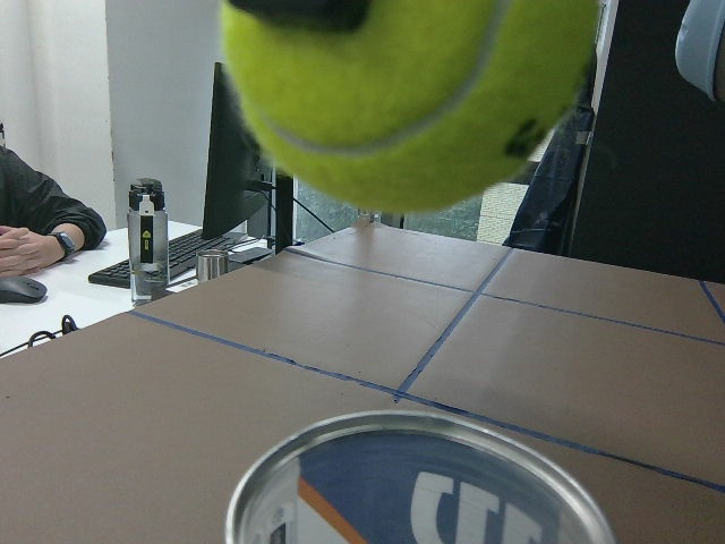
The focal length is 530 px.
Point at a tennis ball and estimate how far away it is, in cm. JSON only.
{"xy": [411, 110], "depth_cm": 10.0}
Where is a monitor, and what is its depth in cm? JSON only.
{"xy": [240, 181], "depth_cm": 111.3}
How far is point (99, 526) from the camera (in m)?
0.363
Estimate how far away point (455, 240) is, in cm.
132.1
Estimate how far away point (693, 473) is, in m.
0.476
